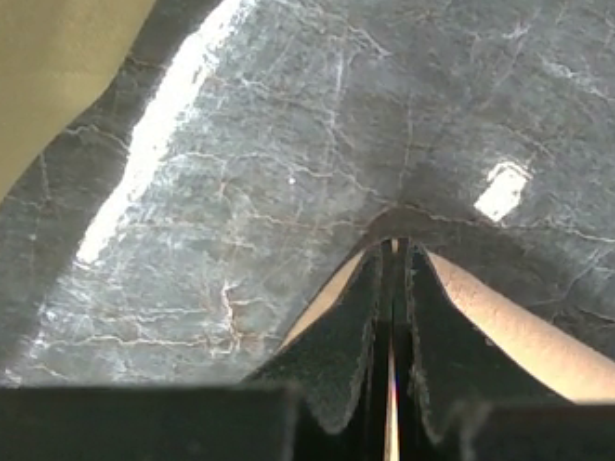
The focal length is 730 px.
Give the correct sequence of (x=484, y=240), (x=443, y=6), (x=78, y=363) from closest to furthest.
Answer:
1. (x=443, y=6)
2. (x=484, y=240)
3. (x=78, y=363)

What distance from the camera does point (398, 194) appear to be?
0.600 ft

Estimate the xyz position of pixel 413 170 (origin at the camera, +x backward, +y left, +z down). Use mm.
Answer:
(-180, -27, -15)

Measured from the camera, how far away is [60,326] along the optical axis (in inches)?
8.04

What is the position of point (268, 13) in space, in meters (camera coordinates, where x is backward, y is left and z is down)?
(-0.168, 0.009, -0.050)

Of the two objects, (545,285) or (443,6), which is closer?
(443,6)

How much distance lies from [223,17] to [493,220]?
0.272ft

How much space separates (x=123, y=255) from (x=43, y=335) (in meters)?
0.033

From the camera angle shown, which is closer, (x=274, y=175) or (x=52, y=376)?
(x=274, y=175)

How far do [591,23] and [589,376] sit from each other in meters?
0.090

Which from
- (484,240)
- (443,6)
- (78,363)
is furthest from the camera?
(78,363)

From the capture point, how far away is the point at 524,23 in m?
0.164

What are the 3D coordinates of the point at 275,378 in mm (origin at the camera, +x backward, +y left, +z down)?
(-83, 3, 16)

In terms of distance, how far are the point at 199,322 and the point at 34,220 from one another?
49 mm

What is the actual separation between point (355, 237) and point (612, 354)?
0.262 ft

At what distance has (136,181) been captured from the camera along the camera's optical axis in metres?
0.187

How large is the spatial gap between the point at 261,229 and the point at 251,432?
15.6cm

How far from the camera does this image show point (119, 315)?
0.662ft

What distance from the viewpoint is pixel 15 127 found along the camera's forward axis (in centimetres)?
11.8

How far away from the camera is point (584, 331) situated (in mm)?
195

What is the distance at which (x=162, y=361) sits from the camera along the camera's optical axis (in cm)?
20.7

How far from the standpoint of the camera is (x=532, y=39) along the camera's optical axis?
0.542ft

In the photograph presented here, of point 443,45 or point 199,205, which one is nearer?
point 443,45
